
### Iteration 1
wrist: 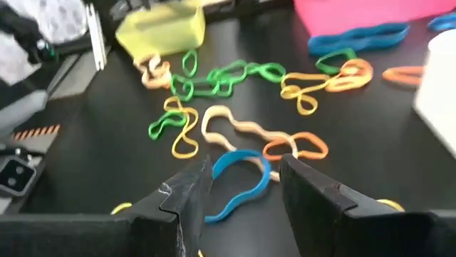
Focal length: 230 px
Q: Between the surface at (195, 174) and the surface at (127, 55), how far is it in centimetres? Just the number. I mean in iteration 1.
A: 58.0

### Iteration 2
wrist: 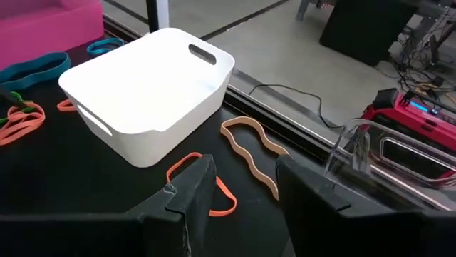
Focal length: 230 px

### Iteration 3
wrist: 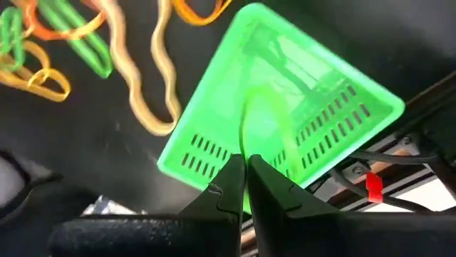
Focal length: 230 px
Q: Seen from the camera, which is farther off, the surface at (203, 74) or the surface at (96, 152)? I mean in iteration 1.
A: surface at (203, 74)
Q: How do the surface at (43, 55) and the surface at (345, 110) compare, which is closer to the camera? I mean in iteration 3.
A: surface at (345, 110)
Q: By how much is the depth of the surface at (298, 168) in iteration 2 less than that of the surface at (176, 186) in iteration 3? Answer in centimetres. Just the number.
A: 21.9
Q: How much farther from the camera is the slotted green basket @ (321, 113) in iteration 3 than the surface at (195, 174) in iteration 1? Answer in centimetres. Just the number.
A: 11.3
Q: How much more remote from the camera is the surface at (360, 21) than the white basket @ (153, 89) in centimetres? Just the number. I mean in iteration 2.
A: 167.4
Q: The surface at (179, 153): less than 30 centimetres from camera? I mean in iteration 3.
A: yes
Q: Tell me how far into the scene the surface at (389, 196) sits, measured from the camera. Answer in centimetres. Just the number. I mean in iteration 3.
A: 21.1
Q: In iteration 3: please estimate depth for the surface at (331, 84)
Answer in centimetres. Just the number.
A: 18.2
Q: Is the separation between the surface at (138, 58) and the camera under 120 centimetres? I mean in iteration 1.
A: yes
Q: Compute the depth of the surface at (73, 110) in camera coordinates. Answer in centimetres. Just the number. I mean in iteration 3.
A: 25.8
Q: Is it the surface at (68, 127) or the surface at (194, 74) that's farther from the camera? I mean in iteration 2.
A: surface at (194, 74)
